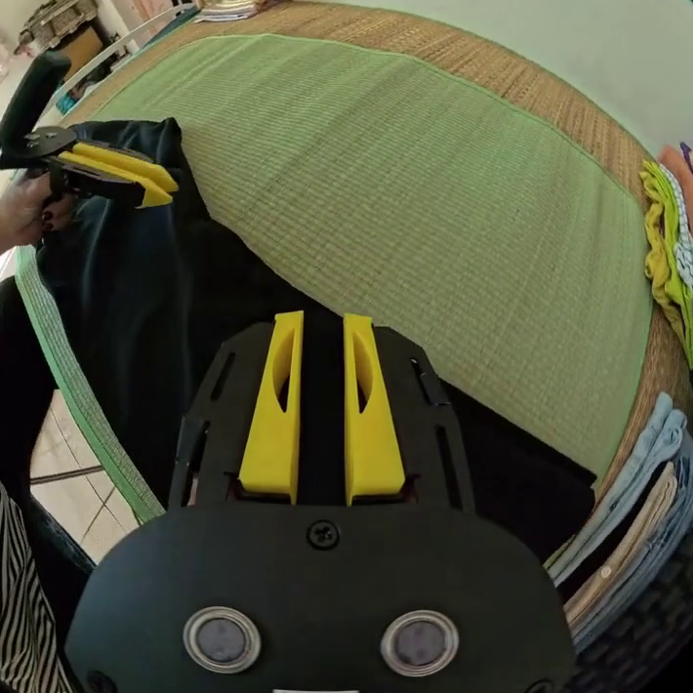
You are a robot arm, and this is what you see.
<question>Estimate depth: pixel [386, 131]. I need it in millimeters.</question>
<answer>294 mm</answer>
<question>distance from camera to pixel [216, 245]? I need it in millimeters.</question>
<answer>266 mm</answer>
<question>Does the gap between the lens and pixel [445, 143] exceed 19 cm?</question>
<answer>Yes</answer>
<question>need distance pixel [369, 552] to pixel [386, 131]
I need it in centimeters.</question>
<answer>41.0 cm</answer>
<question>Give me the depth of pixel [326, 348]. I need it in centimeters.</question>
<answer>24.3 cm</answer>
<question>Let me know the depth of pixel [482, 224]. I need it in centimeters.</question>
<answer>26.5 cm</answer>
